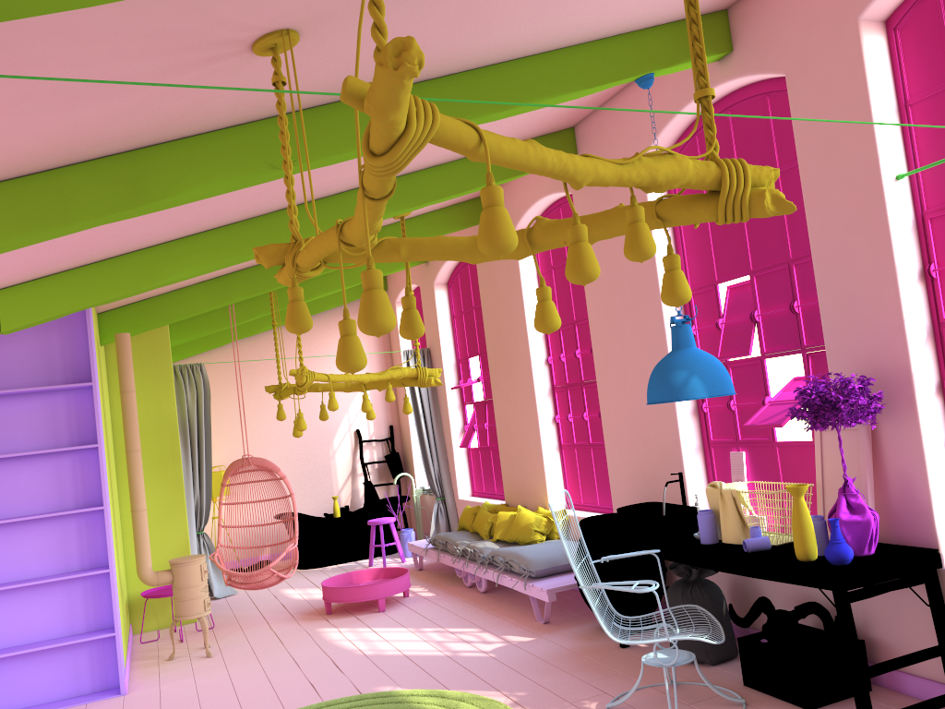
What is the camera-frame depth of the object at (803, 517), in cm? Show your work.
Edge pixels: (796, 483), (807, 561)
Physical size parallel to the image plane ≈ 40.9 cm
Apparent size = √((807 − 796)² + (561 − 483)²) = 79 px
Focal length ≈ 820 px
Distance from the camera = focal length × physical size / apparent size = 820 × 40.9 / 79 = 424.5 cm
